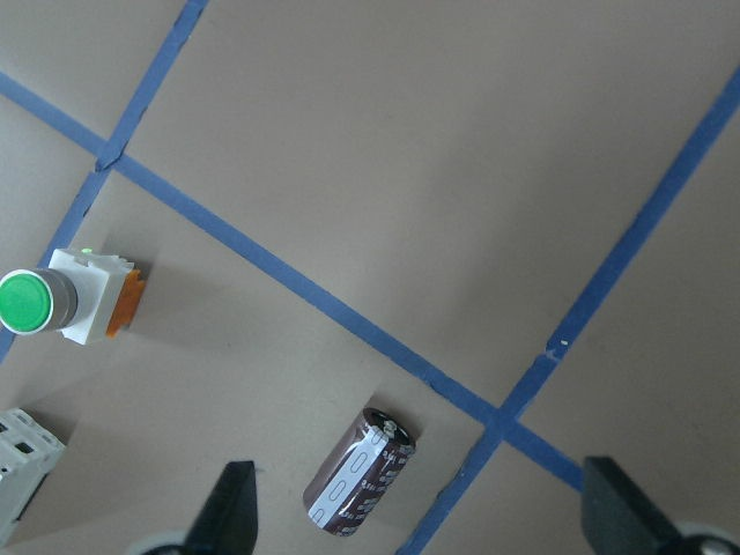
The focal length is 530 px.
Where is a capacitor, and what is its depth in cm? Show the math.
Location: (376, 445)
Edge pixels: (319, 527), (396, 420)
Size in the image = sqrt((396 - 319)**2 + (527 - 420)**2) = 132 px
Physical size ~ 5.8 cm
Distance from the camera = focal length * physical size / size in the image = 530 * 5.8 / 132 = 23.3 cm
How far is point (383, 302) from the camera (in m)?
0.26
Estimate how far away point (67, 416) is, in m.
0.29
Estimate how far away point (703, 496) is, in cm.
24.5
